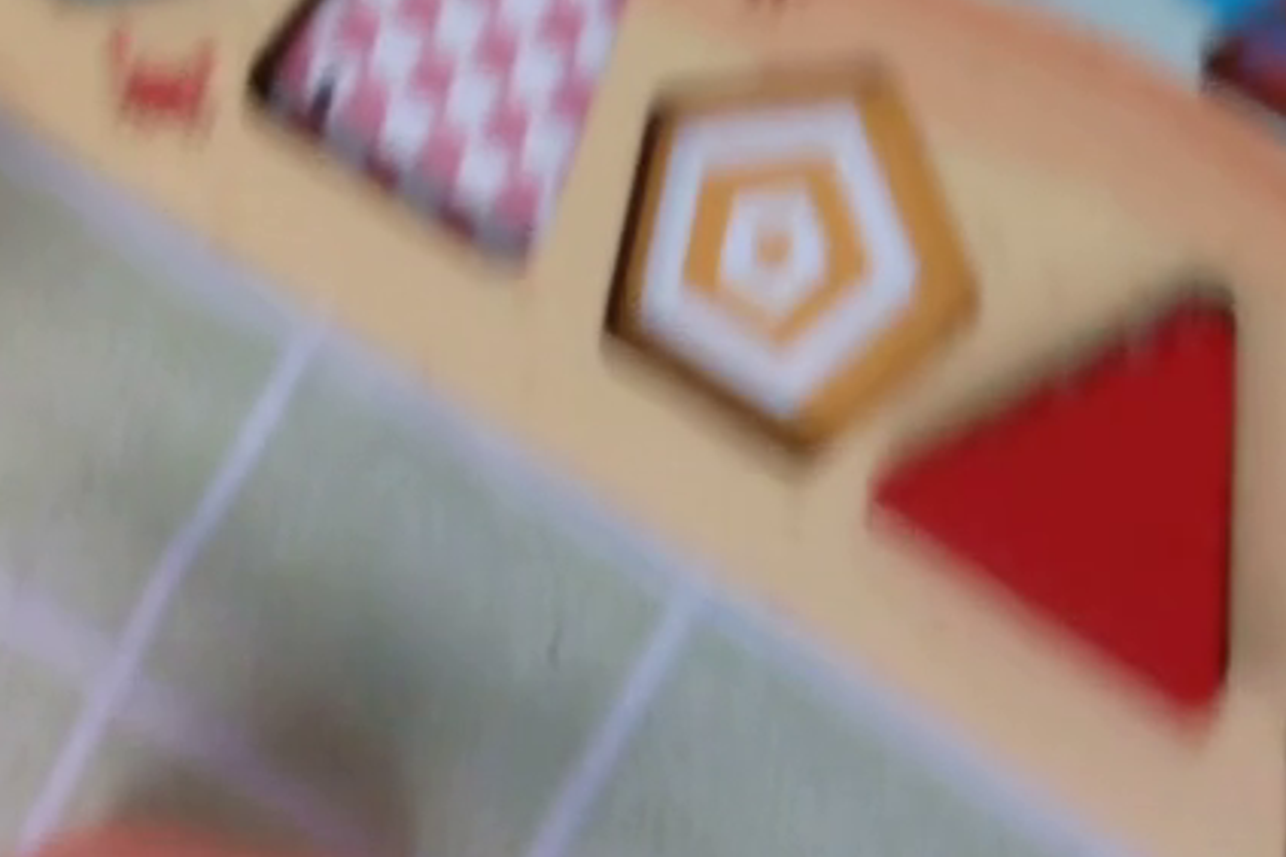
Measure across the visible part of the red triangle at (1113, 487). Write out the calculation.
Actual span: about 3.2 cm
Opposite edges: (1032, 610), (1230, 311)
Span in the image = sqrt((1230 - 1032)^2 + (610 - 311)^2) = 359 px
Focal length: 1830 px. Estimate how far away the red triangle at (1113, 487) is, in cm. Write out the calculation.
Depth = focal length * actual span / span in the image = 1830 * 3.2 / 359 = 16.3 cm
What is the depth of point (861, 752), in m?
0.176
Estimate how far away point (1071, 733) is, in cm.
16.8
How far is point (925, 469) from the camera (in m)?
0.168
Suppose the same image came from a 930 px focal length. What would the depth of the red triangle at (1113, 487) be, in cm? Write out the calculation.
Depth = focal length * actual span / span in the image = 930 * 3.2 / 359 = 8.3 cm
